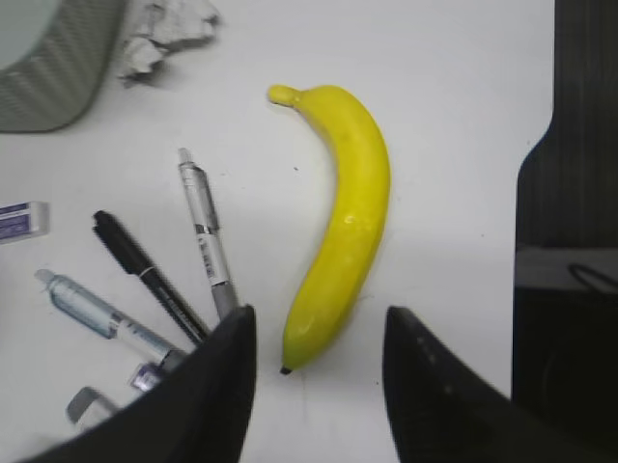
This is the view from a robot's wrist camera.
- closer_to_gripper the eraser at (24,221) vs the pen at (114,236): pen
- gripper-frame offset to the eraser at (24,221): left 176 mm; down 33 mm; forward 168 mm
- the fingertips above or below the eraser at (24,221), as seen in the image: below
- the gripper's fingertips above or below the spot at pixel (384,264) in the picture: below
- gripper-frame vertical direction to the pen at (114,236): down
